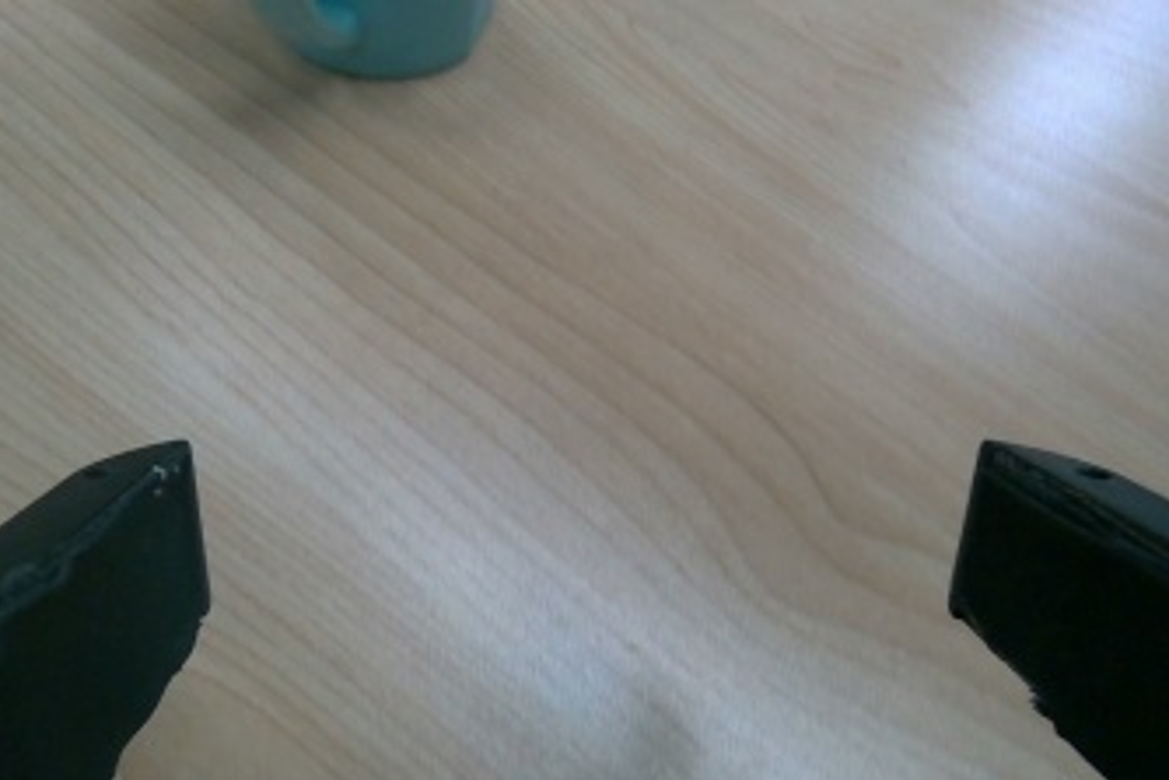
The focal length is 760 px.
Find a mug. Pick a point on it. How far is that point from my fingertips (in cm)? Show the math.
Where the fingertips would meet: at (569, 463), depth ≈ 11.2 cm
Mug: at (379, 40), depth ≈ 21.0 cm
Forward = object depth − fingertip depth = 21.0 − 11.2 = 9.8 cm
Right of the fingertips ≈ -4.5 cm
Down from the fingertips ≈ -11.2 cm
Straight-line distance = √(forward² + right² + down²) = √(9.8² + (-4.5)² + (-11.2)²) = 15.5 cm
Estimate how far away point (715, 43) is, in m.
0.25
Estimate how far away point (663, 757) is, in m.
0.14
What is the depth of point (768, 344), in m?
0.19
